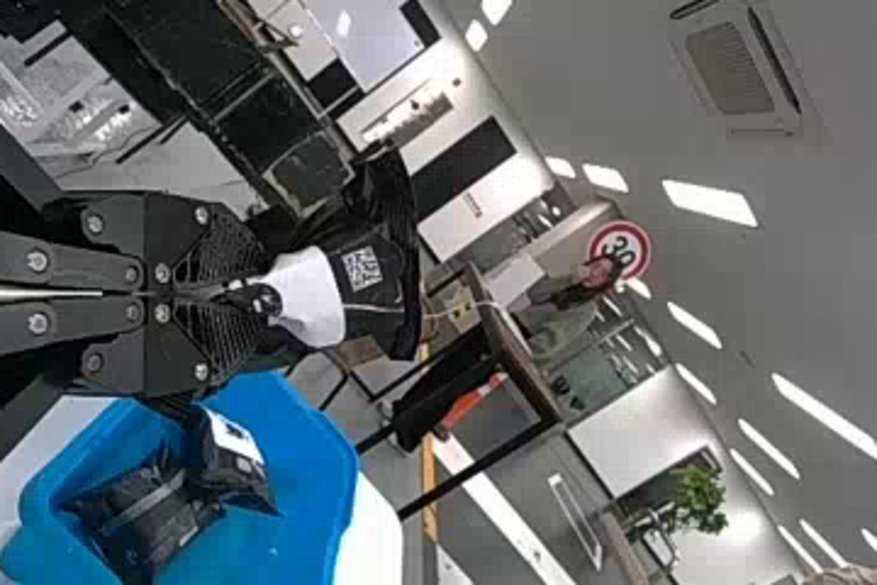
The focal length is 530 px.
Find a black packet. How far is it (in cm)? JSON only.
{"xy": [142, 515], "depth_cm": 36.3}
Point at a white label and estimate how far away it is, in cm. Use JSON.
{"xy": [232, 437], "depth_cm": 48.6}
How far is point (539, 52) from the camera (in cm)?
486.6
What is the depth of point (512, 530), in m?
3.88
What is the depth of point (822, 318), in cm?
351.9
